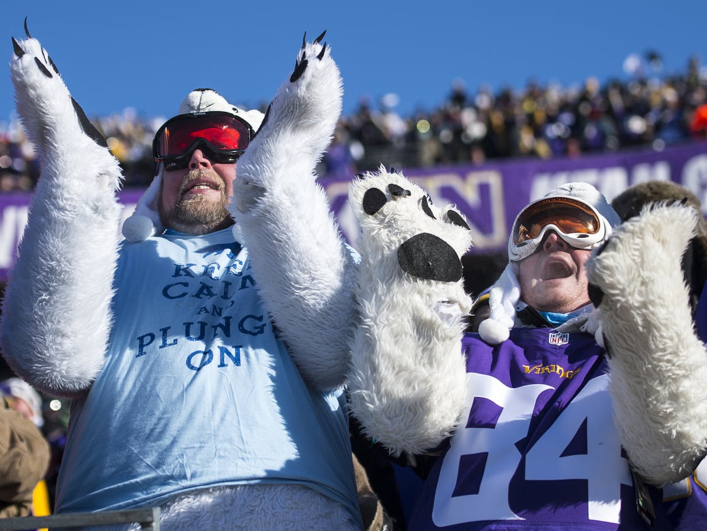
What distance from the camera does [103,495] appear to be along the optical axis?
2147mm

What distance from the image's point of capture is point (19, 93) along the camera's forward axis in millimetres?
2211

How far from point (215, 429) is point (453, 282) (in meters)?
0.67

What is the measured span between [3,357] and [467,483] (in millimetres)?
1214

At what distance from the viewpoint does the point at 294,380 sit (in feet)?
7.46

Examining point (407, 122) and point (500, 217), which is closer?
point (500, 217)

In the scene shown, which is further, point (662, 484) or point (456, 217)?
point (456, 217)

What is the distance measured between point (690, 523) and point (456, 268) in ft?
2.59

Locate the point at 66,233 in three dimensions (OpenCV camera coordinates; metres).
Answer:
(-0.70, -0.08, 2.19)

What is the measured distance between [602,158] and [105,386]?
8.63 metres

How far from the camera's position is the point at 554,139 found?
1407 cm

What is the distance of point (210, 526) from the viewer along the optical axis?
2053mm

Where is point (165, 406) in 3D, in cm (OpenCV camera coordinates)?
(-45, 34, 216)

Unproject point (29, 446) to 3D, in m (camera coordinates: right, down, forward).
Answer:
(-1.18, 0.66, 3.26)

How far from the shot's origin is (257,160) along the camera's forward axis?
2241mm

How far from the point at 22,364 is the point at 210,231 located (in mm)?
656

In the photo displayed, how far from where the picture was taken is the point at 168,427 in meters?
2.14

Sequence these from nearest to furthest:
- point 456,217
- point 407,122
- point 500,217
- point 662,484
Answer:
point 662,484
point 456,217
point 500,217
point 407,122

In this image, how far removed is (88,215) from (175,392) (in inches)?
19.2

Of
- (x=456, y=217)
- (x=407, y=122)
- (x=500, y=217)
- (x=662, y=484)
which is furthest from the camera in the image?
(x=407, y=122)

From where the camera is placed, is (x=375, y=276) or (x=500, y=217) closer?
(x=375, y=276)

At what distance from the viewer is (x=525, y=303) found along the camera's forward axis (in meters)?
2.55

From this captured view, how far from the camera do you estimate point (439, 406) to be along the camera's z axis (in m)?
2.09
